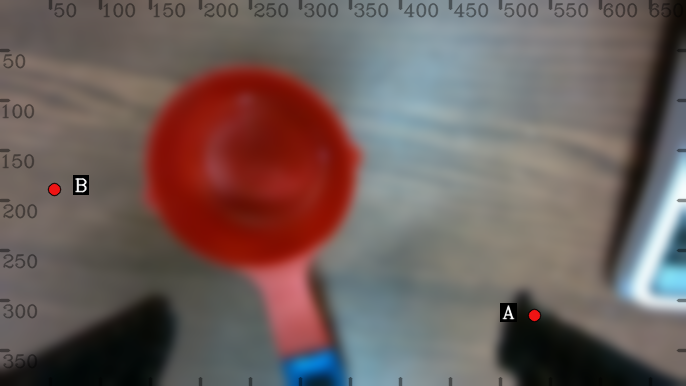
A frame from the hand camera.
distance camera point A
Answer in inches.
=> Point A is at a depth of 3.3 in.
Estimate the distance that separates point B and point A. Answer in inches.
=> The distance from point B to point A is 6.7 in.
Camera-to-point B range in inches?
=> The distance from the camera to point B is 5.3 in.
